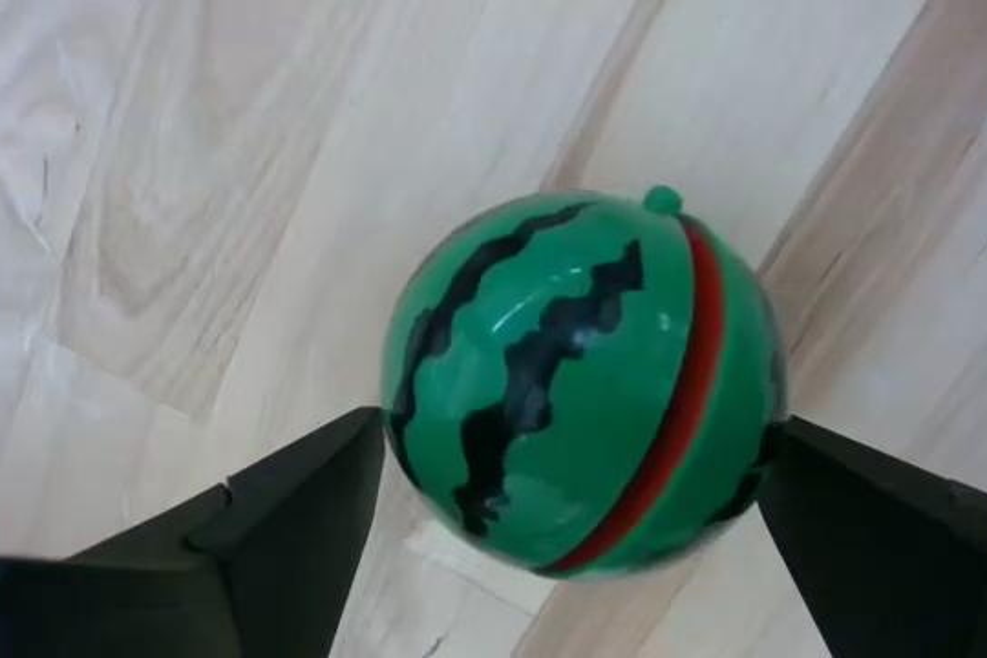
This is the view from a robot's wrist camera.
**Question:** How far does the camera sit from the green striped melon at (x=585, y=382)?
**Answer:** 7.7 cm.

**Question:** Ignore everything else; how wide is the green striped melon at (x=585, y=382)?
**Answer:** 6.0 cm.

